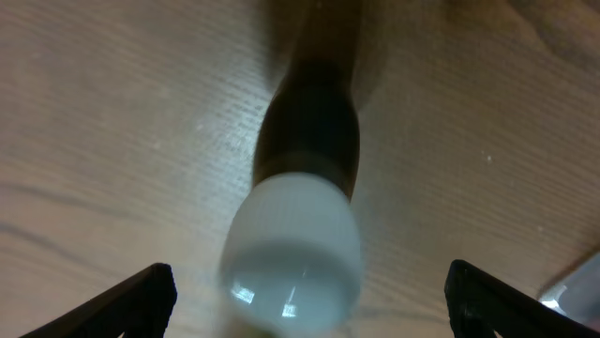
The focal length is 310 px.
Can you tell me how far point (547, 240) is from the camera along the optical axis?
7.46 inches

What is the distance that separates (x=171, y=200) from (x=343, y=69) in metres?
0.13

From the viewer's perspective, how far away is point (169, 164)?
178 mm

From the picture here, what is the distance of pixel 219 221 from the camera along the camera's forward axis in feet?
0.65

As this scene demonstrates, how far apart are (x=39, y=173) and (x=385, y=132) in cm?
21.0

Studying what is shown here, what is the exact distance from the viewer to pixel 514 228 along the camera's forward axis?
0.611ft

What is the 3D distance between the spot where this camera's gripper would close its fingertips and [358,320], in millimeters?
171

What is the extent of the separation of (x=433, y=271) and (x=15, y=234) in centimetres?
29.3

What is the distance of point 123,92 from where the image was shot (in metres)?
0.16

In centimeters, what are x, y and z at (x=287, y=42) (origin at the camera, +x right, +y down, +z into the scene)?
(-0.7, -6.0, 14.3)

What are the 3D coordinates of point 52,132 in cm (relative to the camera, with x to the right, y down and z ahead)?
(-14.4, -2.1, 17.3)

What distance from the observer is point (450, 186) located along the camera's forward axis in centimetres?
17.5

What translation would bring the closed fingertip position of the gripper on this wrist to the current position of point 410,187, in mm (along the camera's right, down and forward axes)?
(64, -24, 81)

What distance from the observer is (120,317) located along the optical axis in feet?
0.23

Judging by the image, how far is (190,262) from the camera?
0.709 feet

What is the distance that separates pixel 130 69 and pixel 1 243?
0.587 ft

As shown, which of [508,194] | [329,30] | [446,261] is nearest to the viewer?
[329,30]

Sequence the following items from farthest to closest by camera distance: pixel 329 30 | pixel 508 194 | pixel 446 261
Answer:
pixel 446 261
pixel 508 194
pixel 329 30

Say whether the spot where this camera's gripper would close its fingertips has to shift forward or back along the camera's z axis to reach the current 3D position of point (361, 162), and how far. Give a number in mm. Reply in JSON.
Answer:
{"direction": "forward", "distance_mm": 75}

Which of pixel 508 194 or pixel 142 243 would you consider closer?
pixel 508 194

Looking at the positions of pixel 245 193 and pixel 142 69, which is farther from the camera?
pixel 245 193

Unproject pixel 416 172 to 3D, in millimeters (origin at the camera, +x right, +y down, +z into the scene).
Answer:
(65, 1, 172)

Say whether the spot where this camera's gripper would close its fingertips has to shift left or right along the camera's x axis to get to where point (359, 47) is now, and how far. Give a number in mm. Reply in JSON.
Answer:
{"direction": "right", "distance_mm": 28}

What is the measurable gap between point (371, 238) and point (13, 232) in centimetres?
24.8

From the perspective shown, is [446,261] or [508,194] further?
[446,261]

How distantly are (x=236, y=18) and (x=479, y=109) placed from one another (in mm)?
127

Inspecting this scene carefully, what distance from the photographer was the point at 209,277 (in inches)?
8.76
